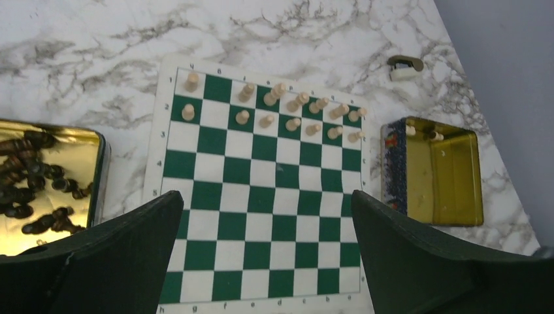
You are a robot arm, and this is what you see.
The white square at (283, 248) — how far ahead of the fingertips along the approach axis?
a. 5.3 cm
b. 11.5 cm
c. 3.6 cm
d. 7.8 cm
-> d
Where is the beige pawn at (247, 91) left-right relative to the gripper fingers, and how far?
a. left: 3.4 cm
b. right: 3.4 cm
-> a
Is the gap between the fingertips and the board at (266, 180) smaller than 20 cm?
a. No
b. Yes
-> a
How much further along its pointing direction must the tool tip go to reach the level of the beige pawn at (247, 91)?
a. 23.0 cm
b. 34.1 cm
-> a
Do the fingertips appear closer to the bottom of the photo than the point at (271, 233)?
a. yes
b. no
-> b
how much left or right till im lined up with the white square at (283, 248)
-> Right: 1.4 cm.
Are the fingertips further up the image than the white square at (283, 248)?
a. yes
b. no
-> a
